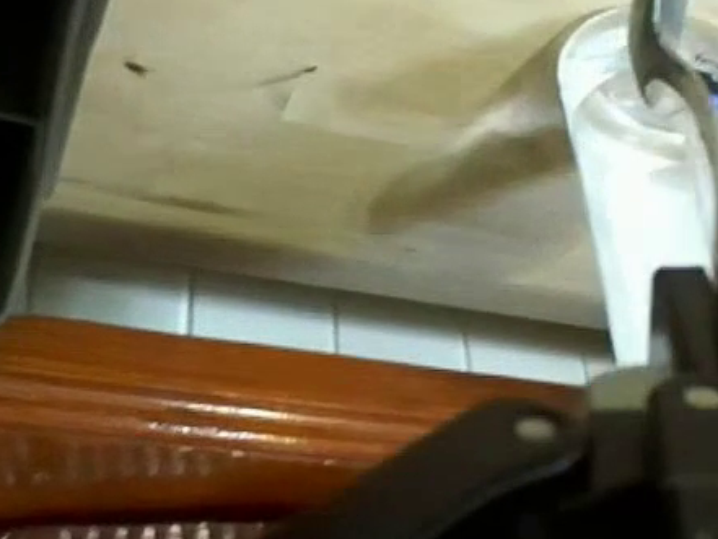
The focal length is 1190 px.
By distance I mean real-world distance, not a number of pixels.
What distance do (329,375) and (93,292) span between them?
232mm

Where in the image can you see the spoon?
[660, 21]

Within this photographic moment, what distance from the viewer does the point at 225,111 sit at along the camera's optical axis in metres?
0.51

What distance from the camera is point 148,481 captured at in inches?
17.17

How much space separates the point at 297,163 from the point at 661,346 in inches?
15.92

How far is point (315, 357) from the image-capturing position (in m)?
0.45

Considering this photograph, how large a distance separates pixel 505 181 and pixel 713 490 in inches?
18.37

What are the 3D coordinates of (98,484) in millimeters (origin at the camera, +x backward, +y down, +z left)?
(-436, 75, 90)

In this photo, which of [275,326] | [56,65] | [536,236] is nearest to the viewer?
[56,65]

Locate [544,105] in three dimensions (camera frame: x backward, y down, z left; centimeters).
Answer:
(-52.0, -7.3, -8.2)

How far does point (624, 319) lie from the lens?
1.425 ft

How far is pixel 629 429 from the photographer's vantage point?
12.9cm

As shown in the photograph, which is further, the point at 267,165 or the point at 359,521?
the point at 267,165

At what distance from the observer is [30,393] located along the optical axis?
1.333 ft

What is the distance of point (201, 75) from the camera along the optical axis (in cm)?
49.7

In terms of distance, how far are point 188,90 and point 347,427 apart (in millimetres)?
161

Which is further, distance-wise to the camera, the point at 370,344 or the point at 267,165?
the point at 370,344

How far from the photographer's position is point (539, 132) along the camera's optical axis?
0.54m
